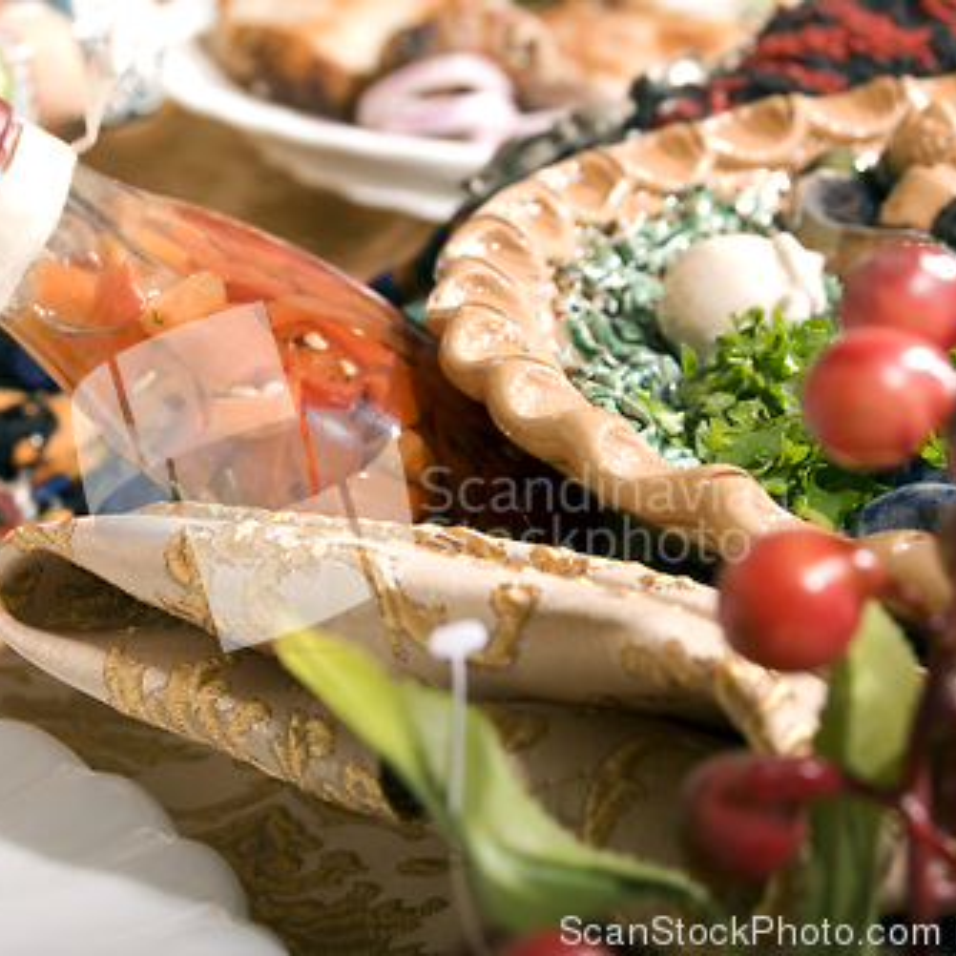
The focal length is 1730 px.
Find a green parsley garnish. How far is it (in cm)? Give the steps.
Pixel: (765, 416)
Opposite edges: (719, 336), (840, 528)
Apparent size = √((840 − 719)² + (528 − 336)²) = 227 px
Real size ≈ 5.2 cm
Distance from the camera = focal length × real size ÷ apparent size = 1730 × 5.2 ÷ 227 = 39.6 cm
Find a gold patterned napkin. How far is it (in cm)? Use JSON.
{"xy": [384, 591], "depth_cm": 31.9}
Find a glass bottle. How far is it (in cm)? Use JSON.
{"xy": [161, 316], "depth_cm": 38.9}
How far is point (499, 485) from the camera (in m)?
0.403
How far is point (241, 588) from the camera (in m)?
0.332
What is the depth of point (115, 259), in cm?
39.1
